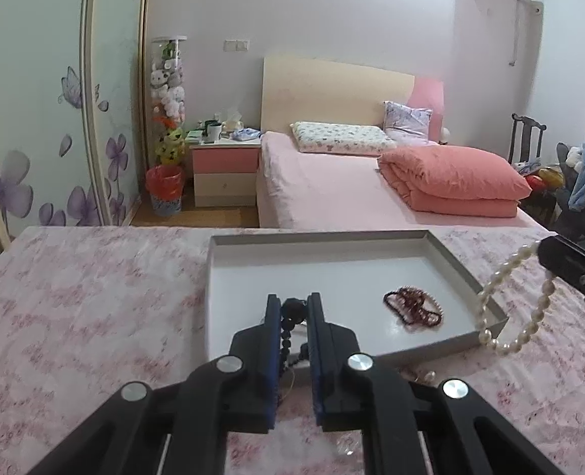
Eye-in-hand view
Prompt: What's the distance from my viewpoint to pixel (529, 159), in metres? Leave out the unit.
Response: 2.168

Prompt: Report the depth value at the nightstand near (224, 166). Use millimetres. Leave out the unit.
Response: 1960

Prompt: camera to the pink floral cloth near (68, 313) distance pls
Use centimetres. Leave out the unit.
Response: 28.5

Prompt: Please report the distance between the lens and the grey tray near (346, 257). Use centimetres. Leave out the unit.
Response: 43.1

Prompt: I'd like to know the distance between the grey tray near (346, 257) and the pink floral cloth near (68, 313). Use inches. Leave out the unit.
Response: 14.6

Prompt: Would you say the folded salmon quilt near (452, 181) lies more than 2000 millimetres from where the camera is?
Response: No.

